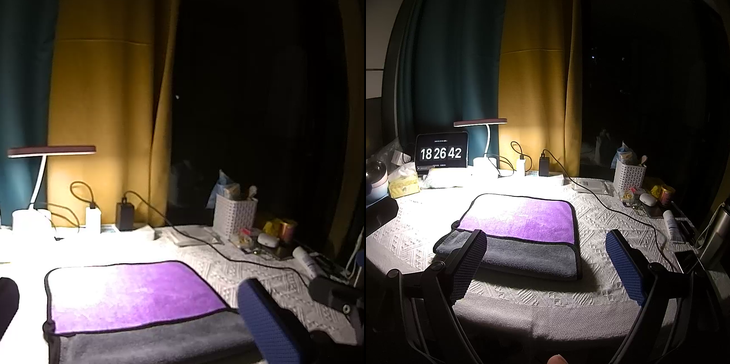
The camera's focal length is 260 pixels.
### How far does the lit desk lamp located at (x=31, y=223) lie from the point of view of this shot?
518 millimeters.

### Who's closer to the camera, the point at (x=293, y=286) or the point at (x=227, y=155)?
The point at (x=293, y=286).

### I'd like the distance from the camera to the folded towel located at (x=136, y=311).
373 millimeters.

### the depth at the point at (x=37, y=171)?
583 millimeters.

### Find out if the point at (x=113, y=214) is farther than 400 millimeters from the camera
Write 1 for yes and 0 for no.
1

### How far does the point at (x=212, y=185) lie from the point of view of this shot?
820 millimeters.

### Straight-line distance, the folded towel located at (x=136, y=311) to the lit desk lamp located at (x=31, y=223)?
328 millimeters.

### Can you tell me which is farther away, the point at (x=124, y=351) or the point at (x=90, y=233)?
The point at (x=90, y=233).

